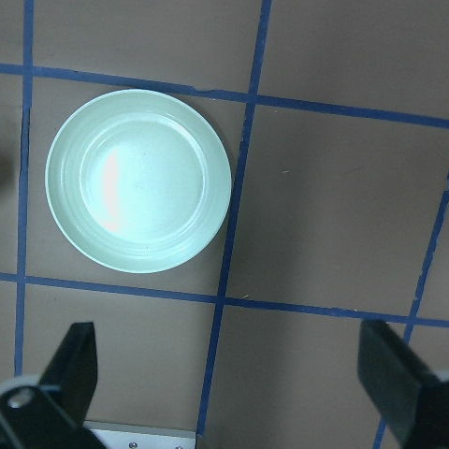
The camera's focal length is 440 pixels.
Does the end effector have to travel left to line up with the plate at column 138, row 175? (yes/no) yes
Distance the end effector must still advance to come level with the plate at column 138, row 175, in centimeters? about 32.9 centimeters
